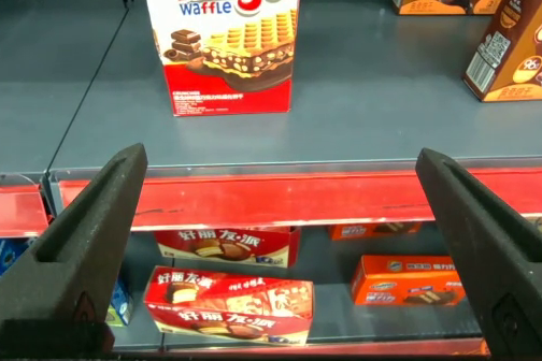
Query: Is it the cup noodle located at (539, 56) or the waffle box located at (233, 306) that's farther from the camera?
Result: the waffle box
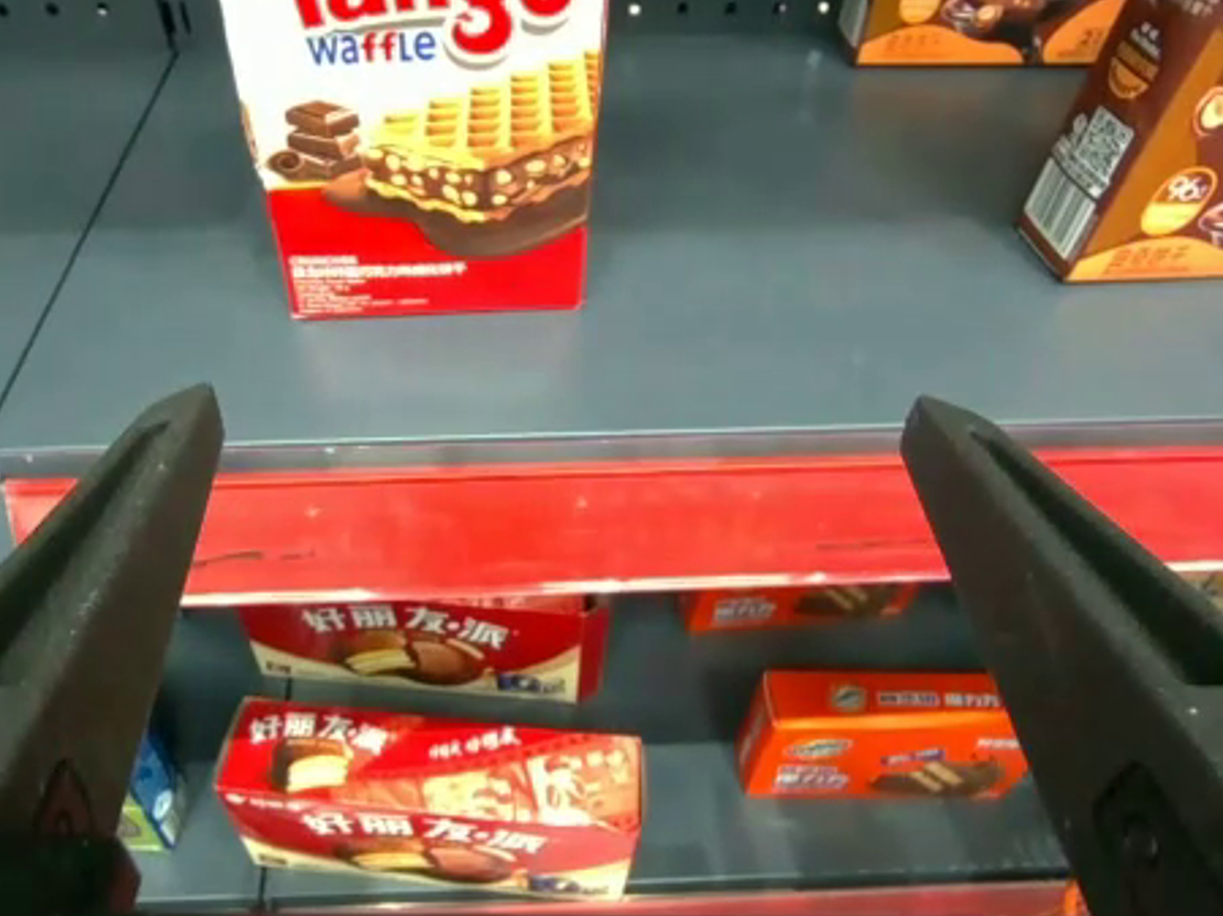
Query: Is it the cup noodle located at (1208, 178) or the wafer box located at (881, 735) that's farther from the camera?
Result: the wafer box
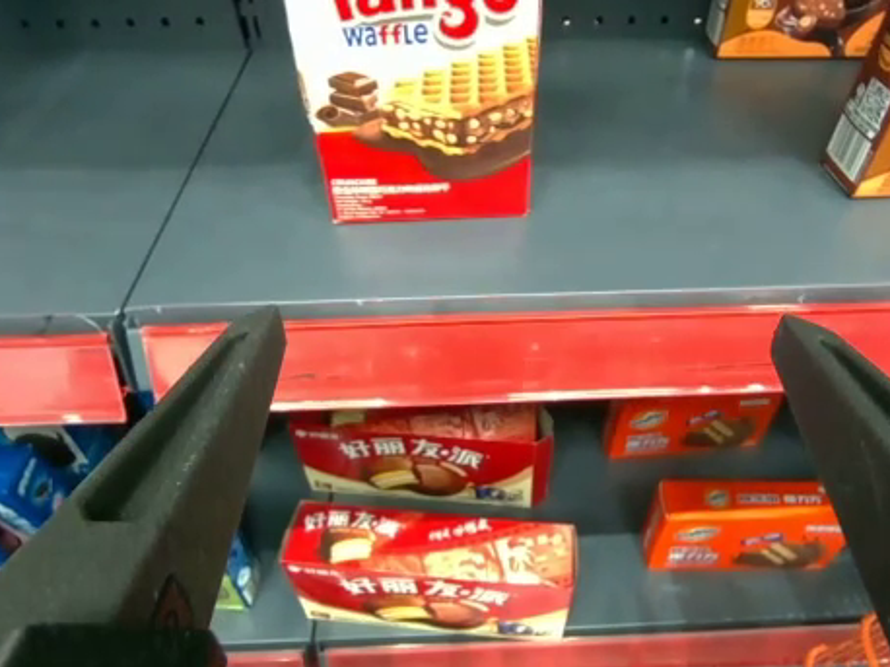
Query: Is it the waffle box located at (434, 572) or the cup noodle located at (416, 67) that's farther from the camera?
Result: the waffle box
